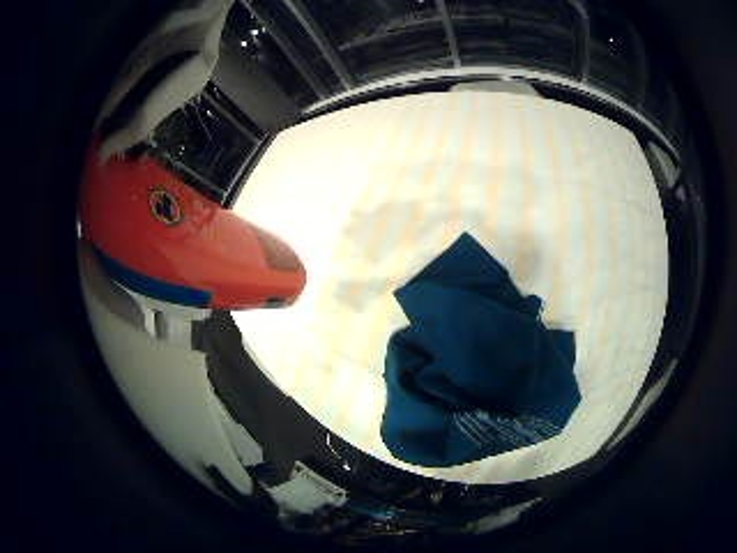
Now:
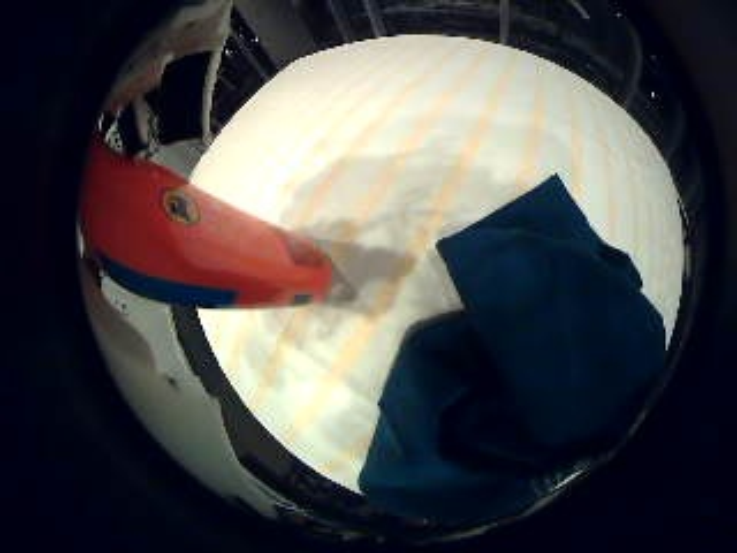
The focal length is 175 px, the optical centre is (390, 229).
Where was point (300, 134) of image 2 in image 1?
[308, 224]
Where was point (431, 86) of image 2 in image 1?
[386, 171]
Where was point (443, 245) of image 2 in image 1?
[398, 294]
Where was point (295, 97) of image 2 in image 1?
[293, 184]
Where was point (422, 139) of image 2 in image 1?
[384, 224]
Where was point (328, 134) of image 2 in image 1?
[327, 225]
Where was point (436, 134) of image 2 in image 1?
[391, 219]
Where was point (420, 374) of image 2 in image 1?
[395, 355]
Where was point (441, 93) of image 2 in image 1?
[392, 178]
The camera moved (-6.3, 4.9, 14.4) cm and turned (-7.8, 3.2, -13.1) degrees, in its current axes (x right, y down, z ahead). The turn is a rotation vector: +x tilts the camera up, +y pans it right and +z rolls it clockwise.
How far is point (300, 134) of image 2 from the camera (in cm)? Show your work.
Same point in image 1: (308, 224)
Lens distortion: too large to triangulate
Depth: about 27.2 cm
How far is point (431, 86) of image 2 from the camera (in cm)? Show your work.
Same point in image 1: (386, 171)
Lens distortion: too large to triangulate
Depth: about 23.8 cm
